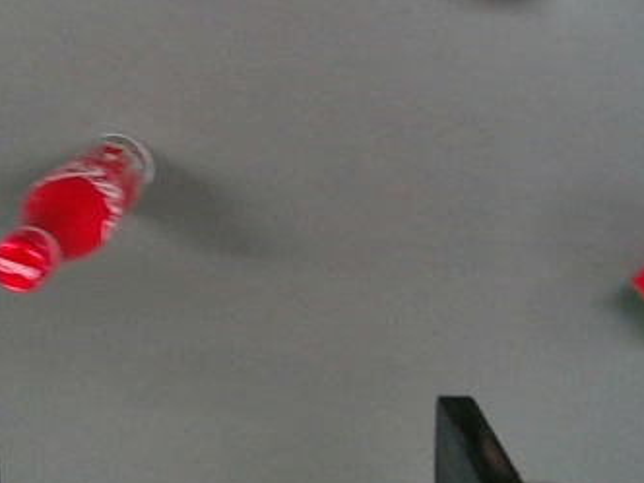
Which is the more distant of point x=549, y=225 and the bottle @ x=68, y=214? Return JSON. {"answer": "point x=549, y=225"}
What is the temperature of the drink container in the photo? The photo can't show how warm or cold it is.
Please tell me the depth of point x=423, y=68 as seen from the camera. Measure in centimeters. Return JSON. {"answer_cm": 51.3}
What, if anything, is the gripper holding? Nothing visible
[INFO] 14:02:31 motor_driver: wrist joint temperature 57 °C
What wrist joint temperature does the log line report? 57 °C
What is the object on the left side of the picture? A red bottle
Depth order question: does point x=82, y=330 come after point x=439, y=22 going away from the camera? Return JSON. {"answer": true}
